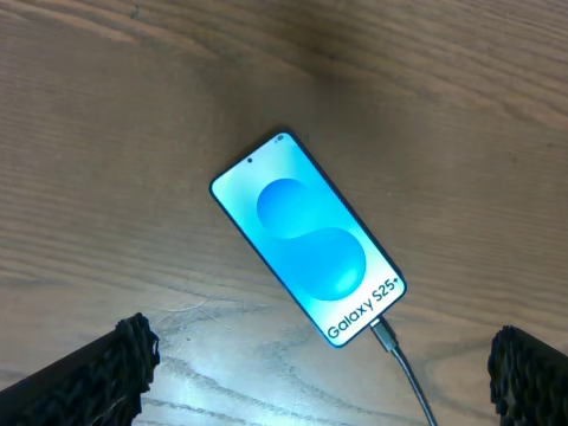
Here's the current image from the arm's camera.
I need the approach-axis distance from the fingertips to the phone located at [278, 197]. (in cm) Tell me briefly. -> 19.0 cm forward.
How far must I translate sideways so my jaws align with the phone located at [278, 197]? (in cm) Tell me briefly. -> For the phone located at [278, 197]: 3.2 cm to the left.
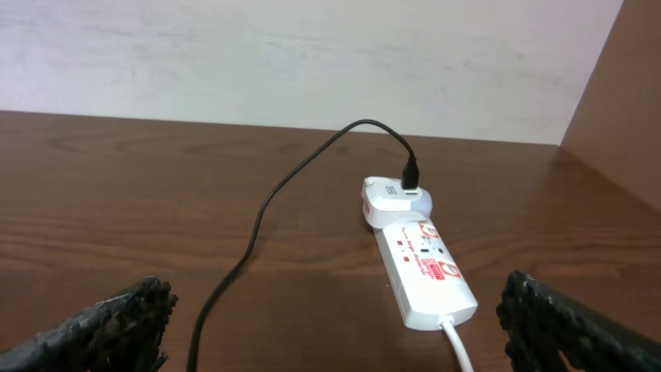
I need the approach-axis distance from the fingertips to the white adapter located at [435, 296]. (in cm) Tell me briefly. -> 14.4 cm forward.
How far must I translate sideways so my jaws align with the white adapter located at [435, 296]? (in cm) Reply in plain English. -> For the white adapter located at [435, 296]: 8.9 cm to the right.
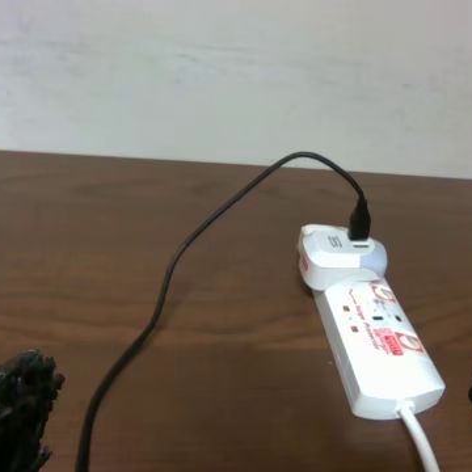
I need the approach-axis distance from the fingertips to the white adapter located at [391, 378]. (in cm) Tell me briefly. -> 14.2 cm forward.
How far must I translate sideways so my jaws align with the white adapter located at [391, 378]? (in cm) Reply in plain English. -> For the white adapter located at [391, 378]: 8.9 cm to the right.
